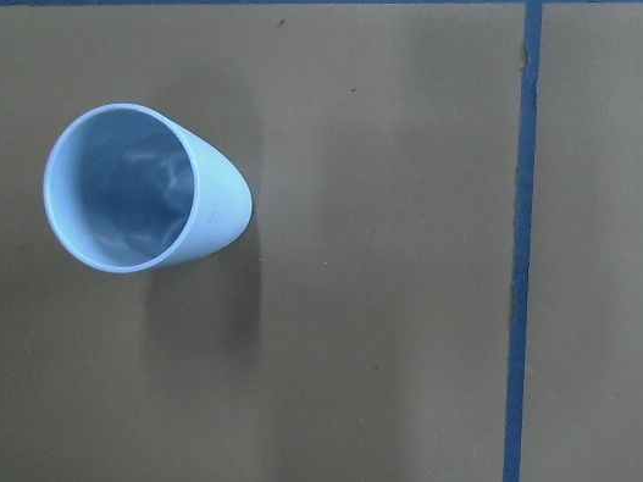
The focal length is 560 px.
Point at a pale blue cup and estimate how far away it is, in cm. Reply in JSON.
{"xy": [143, 197], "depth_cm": 34.0}
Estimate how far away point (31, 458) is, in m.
0.381
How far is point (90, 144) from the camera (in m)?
0.285
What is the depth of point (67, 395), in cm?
37.8
